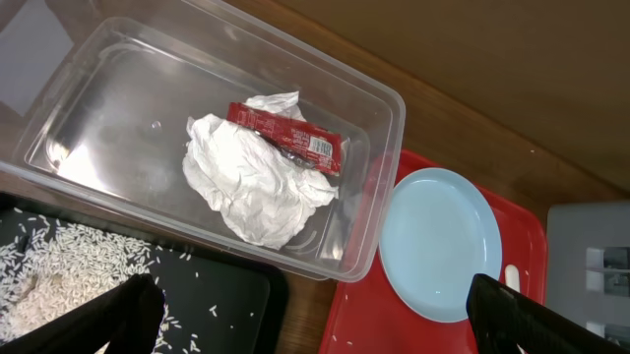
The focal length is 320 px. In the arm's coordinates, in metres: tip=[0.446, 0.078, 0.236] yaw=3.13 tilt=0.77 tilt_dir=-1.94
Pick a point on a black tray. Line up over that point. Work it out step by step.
Black tray: at (239, 284)
Spot straight below the gripper: (235, 269)
Gap right in the picture ≈ 0.005 m
Gap up in the picture ≈ -0.014 m
Picture right, in the arm's axes = (cos(yaw), sin(yaw)) = (cos(3.13), sin(3.13)) = (-1.000, 0.012)
Picture up, in the arm's axes = (-sin(yaw), cos(yaw)) = (-0.012, -1.000)
Move = gap right * picture right + gap up * picture up = 0.005 * (-1.000, 0.012) + (-0.014) * (-0.012, -1.000) = (-0.005, 0.014) m
Goal = tip + move = (0.446, 0.078) + (-0.005, 0.014) = (0.441, 0.092) m
Length of the move = sqrt((-0.005)^2 + 0.014^2) = 0.015 m
Lined up before moving (within 0.02 m)? 0.015 < 0.02, so yes
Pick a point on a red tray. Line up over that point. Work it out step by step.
Red tray: at (375, 325)
Spot straight below the gripper: (235, 269)
Gap right in the picture ≈ 0.157 m
Gap up in the picture ≈ -0.061 m
Picture right, in the arm's axes = (cos(yaw), sin(yaw)) = (cos(3.13), sin(3.13)) = (-1.000, 0.012)
Picture up, in the arm's axes = (-sin(yaw), cos(yaw)) = (-0.012, -1.000)
Move = gap right * picture right + gap up * picture up = 0.157 * (-1.000, 0.012) + (-0.061) * (-0.012, -1.000) = (-0.156, 0.063) m
Goal = tip + move = (0.446, 0.078) + (-0.156, 0.063) = (0.290, 0.141) m
Length of the move = sqrt((-0.156)^2 + 0.063^2) = 0.168 m
Lined up before moving (within 0.02 m)? 0.168 >= 0.02, so no
